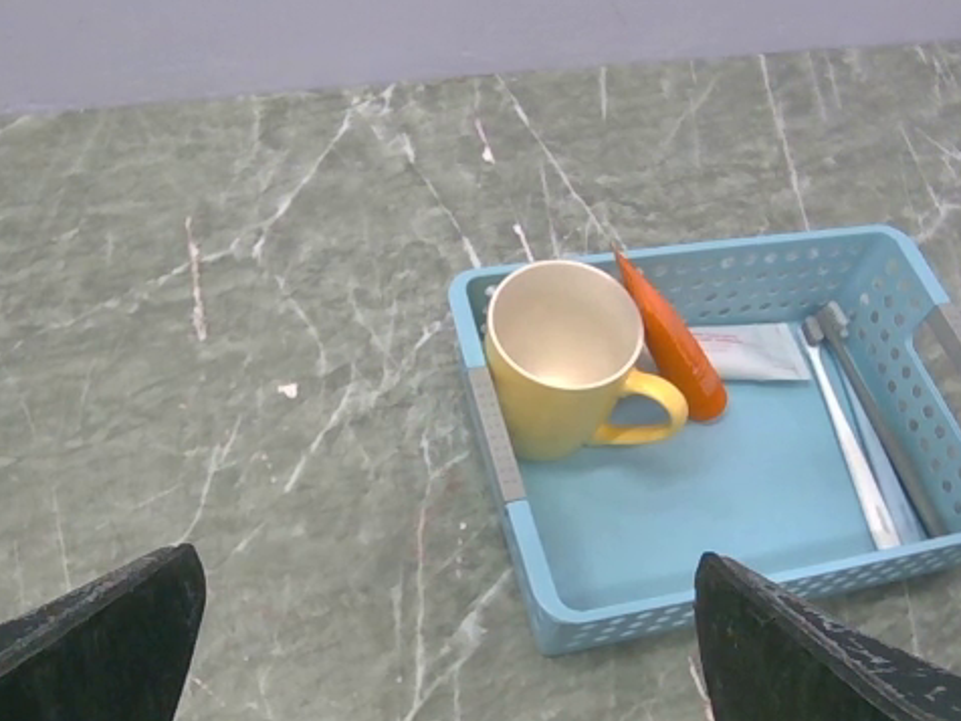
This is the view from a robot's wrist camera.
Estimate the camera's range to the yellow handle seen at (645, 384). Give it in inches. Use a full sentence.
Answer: Looking through the camera, the yellow handle seen at (645, 384) is about 17.4 in away.
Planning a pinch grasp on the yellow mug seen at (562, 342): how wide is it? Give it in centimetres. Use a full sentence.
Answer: Side to side, the width of the yellow mug seen at (562, 342) is about 7.9 cm.
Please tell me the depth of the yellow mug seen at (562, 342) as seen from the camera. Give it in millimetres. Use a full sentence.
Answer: The yellow mug seen at (562, 342) sits 463 mm from the camera.
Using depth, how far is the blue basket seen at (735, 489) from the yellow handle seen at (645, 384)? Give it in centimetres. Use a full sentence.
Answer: The Euclidean distance from the blue basket seen at (735, 489) to the yellow handle seen at (645, 384) measures 12.5 cm.
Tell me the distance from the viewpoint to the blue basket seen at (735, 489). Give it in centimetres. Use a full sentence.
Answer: The depth of the blue basket seen at (735, 489) is 52.9 cm.
